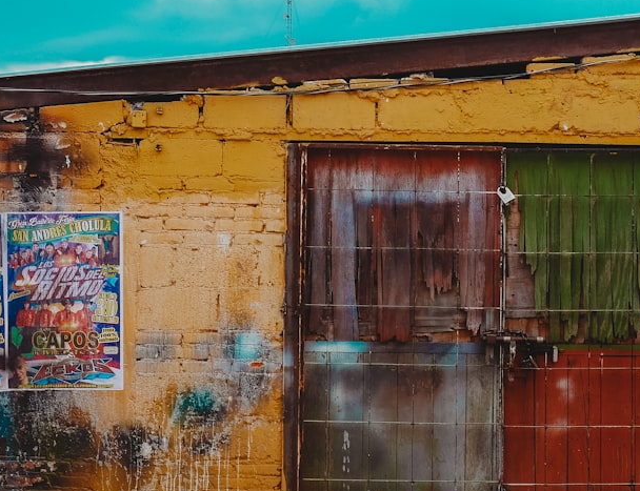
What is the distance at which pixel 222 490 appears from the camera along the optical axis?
5.23m

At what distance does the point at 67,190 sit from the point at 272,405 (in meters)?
1.82

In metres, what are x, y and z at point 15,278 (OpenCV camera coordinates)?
(-1.87, 0.20, 5.31)

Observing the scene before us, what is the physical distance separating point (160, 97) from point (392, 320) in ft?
6.53

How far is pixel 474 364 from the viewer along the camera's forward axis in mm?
5282

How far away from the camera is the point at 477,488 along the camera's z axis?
5.27 m

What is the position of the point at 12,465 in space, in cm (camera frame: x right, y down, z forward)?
(-188, 135, 526)

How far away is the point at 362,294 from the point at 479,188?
990 mm

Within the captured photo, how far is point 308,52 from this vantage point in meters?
5.25

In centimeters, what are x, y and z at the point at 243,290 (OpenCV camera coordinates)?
(-47, 28, 528)

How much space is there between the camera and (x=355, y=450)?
5.28 metres

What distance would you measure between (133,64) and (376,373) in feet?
7.94

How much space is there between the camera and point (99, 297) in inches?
208

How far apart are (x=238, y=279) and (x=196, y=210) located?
496 millimetres

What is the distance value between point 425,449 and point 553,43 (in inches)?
104

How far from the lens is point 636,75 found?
5.23 m

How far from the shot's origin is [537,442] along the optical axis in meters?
5.26

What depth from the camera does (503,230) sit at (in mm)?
5282
